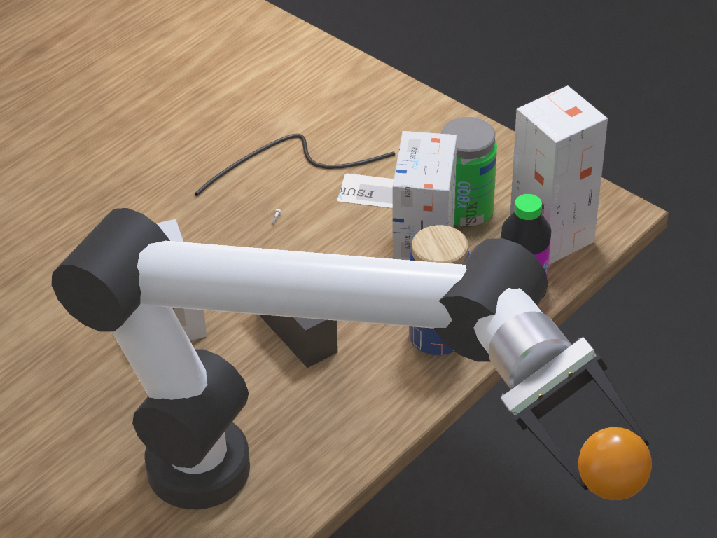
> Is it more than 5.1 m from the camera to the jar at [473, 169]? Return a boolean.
false
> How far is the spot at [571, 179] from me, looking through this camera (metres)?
It's 2.03 m away.
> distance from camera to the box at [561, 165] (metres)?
It's 2.00 m away.
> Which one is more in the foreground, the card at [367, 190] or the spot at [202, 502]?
The nearer one is the spot at [202, 502].
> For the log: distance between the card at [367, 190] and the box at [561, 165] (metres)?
roughly 0.30 m
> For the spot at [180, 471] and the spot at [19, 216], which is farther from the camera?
Probably the spot at [19, 216].
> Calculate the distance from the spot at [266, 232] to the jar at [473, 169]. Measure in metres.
approx 0.27 m
